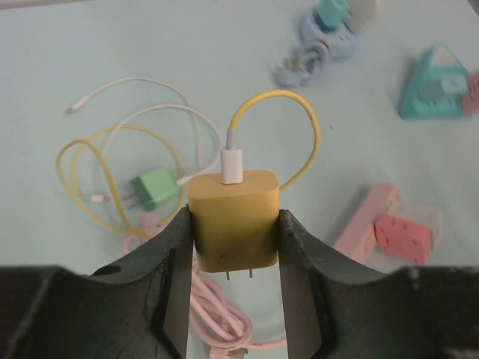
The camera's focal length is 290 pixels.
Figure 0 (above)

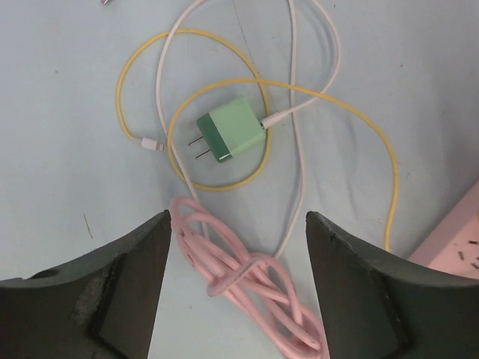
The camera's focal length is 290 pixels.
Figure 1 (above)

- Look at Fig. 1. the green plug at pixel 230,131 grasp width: 0.045m
